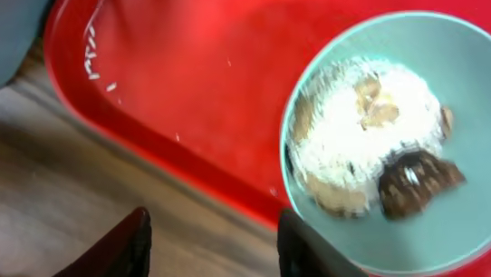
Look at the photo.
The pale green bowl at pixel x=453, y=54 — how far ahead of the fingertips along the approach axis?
I'd say 90 mm.
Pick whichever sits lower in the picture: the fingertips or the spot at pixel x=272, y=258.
The spot at pixel x=272, y=258 is lower in the picture.
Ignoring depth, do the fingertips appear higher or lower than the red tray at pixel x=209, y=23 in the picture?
The fingertips are lower in the picture.
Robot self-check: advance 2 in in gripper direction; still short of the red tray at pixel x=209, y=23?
Yes
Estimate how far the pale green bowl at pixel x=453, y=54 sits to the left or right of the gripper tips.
Best guess: 133 mm to the right.
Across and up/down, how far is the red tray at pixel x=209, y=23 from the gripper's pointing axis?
Shift 3 mm to the left and 47 mm up.
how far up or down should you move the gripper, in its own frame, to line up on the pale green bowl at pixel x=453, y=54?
Move the gripper 34 mm up.
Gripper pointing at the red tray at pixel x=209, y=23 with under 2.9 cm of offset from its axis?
No
